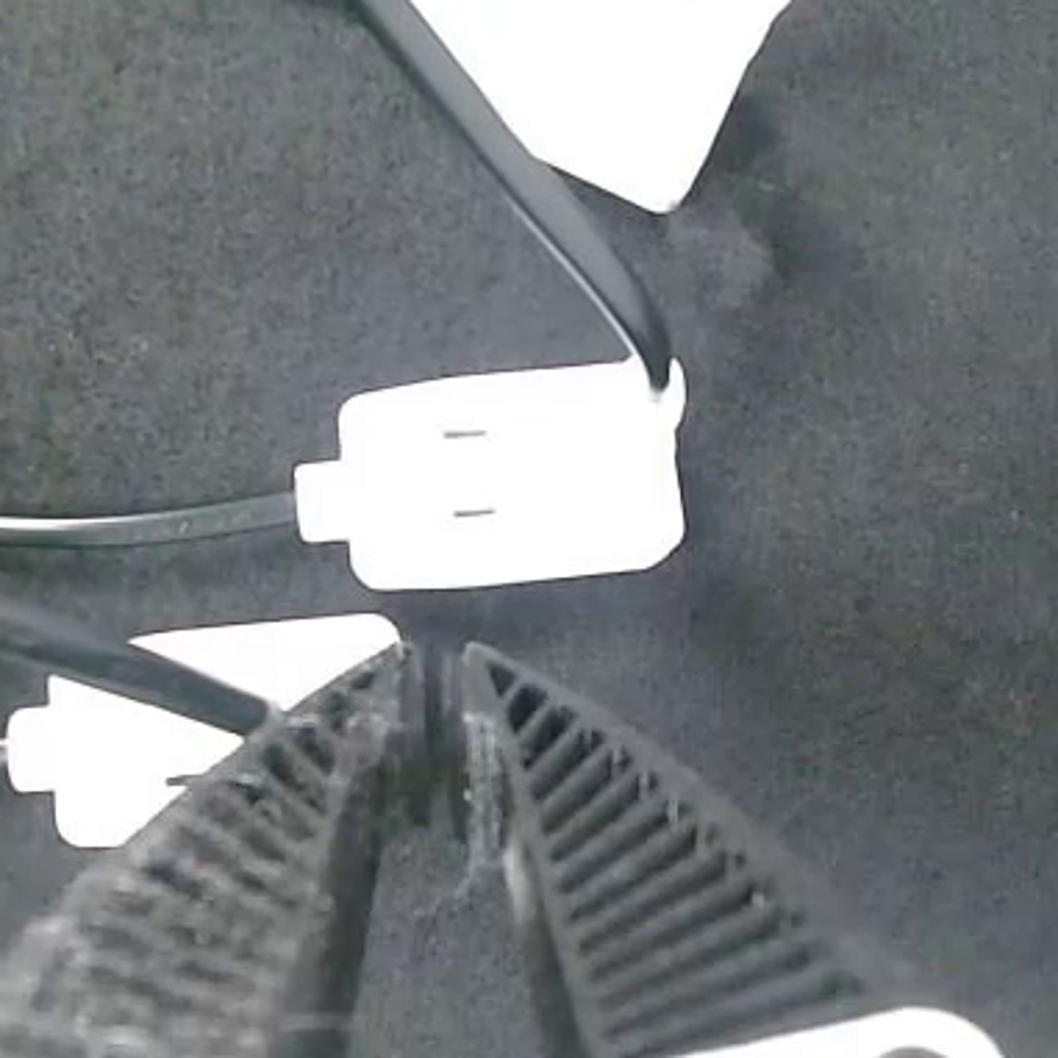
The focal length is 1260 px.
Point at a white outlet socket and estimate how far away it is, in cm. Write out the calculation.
Pixel: (495, 487)
Opposite edges: (295, 497), (677, 463)
Size in the image = sqrt((677 - 295)^2 + (497 - 463)^2) = 384 px
True size ≈ 5.6 cm
Depth = focal length * true size / size in the image = 1260 * 5.6 / 384 = 18.4 cm
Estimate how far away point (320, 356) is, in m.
0.198
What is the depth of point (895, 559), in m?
0.199
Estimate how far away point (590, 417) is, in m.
0.178
